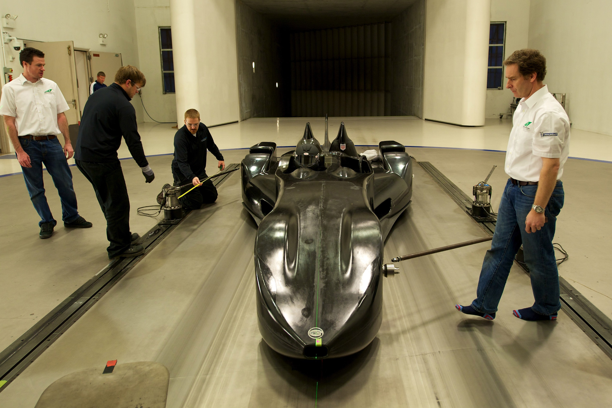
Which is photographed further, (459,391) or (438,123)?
(438,123)

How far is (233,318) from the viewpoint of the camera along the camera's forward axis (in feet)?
11.1

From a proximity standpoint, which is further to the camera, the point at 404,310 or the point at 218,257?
the point at 218,257

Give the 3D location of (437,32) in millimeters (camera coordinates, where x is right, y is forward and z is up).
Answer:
(4450, 15359, 5804)

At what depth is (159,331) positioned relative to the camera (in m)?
3.20

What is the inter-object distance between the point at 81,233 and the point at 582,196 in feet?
21.3

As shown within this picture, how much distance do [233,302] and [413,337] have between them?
142cm

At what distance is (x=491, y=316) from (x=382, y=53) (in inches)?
903

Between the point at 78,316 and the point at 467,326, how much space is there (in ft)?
9.46

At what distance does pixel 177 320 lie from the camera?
3344 millimetres

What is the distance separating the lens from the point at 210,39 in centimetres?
1445

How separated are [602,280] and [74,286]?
4.53m

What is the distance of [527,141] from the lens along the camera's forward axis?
2744 millimetres

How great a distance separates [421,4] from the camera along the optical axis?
54.9 ft

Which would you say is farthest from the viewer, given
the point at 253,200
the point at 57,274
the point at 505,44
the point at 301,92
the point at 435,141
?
the point at 301,92

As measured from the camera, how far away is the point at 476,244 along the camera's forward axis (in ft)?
15.6

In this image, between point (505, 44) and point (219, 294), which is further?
point (505, 44)

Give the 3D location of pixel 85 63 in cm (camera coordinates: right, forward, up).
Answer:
(-671, 1375, 426)

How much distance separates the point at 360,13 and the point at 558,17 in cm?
813

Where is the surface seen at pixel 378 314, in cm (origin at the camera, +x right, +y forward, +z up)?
(43, 271, -66)

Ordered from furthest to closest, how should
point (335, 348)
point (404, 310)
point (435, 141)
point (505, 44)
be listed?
point (505, 44) > point (435, 141) > point (404, 310) > point (335, 348)

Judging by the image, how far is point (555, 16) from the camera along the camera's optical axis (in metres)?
14.9

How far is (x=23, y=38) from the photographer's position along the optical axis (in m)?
11.0
